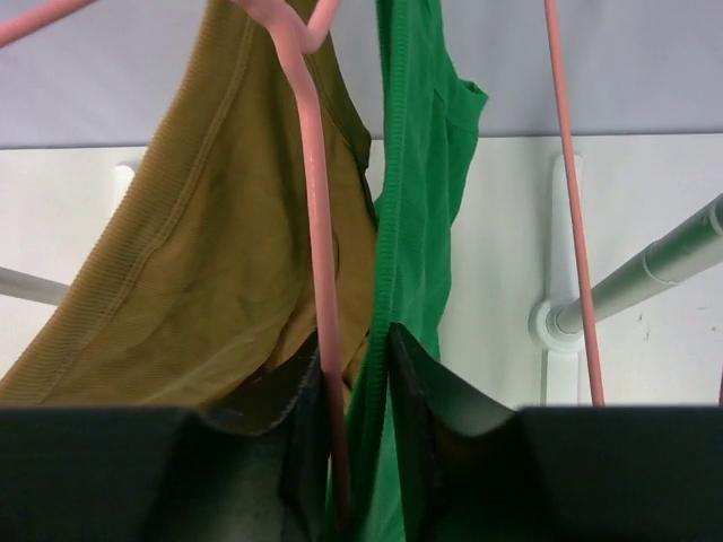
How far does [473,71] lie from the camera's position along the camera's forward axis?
41.3 centimetres

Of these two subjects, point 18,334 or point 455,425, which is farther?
point 18,334

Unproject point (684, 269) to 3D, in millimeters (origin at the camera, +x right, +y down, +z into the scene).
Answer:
(139, -3, 192)

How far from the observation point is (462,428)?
64 millimetres

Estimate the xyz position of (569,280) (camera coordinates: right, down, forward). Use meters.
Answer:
(0.207, 0.005, 0.447)

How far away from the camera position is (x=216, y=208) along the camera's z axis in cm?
19.7

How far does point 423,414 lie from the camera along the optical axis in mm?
79

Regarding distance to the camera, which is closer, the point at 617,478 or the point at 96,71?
the point at 617,478

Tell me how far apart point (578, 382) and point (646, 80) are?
0.964 ft

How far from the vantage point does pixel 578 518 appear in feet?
0.099

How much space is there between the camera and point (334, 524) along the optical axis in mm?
127

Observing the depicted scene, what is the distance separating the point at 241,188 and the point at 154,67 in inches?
12.47

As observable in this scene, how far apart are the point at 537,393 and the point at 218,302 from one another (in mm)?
342

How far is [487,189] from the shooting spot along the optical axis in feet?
1.659

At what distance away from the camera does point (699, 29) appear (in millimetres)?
349

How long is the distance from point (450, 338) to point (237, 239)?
0.303 meters

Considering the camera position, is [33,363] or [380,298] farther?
[33,363]
